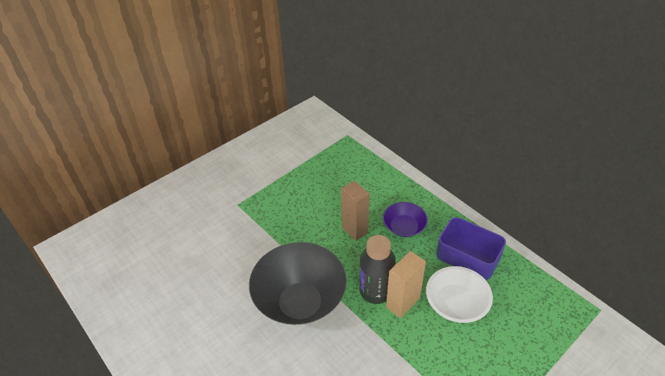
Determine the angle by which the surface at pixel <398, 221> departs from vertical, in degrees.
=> 89°
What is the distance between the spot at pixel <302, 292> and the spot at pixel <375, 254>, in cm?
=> 13.5 centimeters
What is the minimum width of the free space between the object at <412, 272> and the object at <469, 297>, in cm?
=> 0.6 centimeters
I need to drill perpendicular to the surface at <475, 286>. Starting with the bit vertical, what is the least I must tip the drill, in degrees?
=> 59°
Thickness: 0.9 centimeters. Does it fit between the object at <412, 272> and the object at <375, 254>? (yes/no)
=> no
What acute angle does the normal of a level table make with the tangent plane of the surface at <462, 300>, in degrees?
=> 90°
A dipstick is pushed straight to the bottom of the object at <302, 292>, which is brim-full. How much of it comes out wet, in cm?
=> 4.8 centimeters
